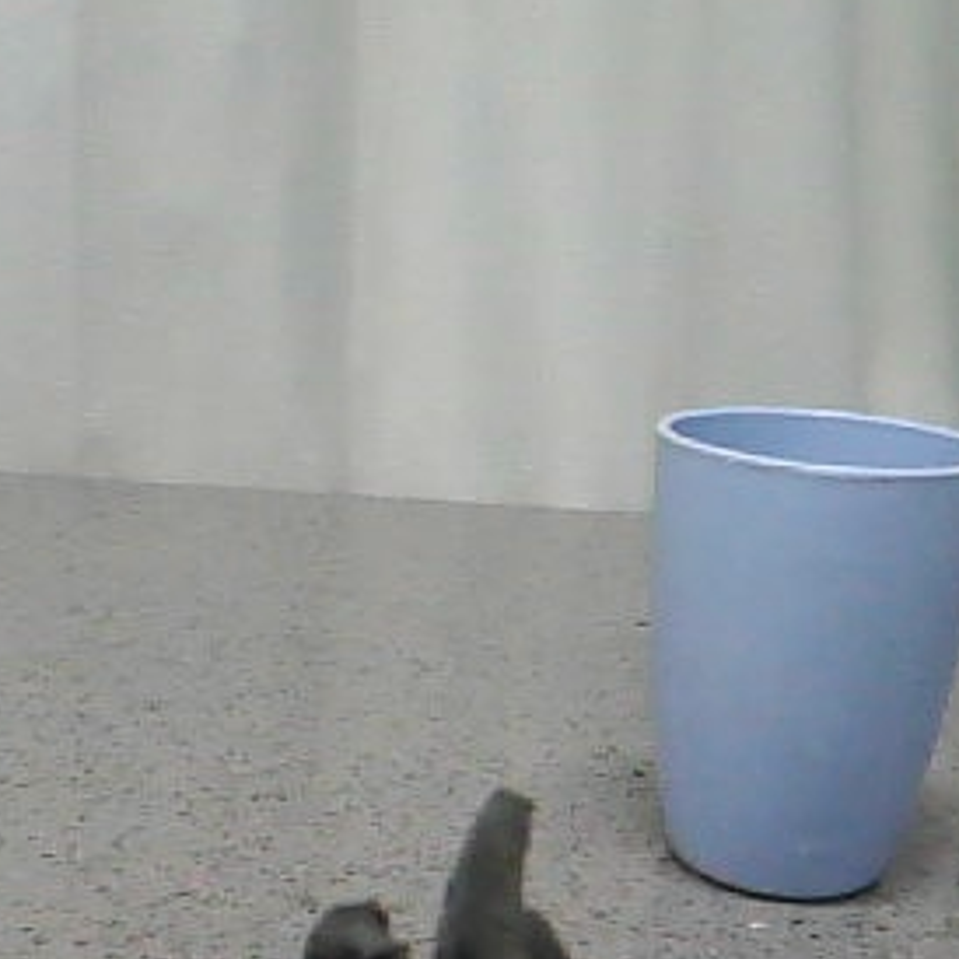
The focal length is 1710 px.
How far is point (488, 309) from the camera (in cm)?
77.8
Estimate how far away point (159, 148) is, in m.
0.746
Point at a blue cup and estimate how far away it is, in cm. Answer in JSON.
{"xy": [817, 540], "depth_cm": 36.7}
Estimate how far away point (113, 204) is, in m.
0.753
